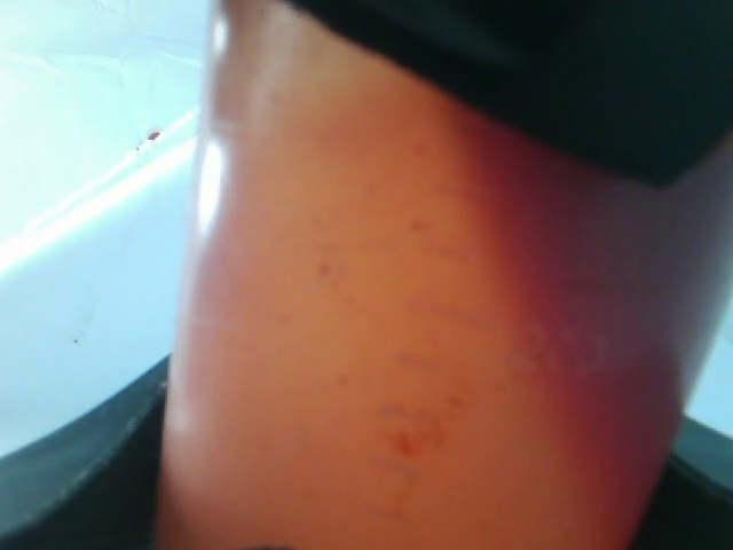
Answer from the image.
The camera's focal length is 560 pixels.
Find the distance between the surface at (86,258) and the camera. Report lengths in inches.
about 13 in
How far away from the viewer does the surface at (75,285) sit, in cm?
about 34 cm
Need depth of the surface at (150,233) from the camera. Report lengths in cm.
about 33 cm
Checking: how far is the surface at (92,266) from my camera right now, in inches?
about 13 in
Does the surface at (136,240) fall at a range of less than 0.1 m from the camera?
nope
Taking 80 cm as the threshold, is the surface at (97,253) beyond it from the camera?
nope
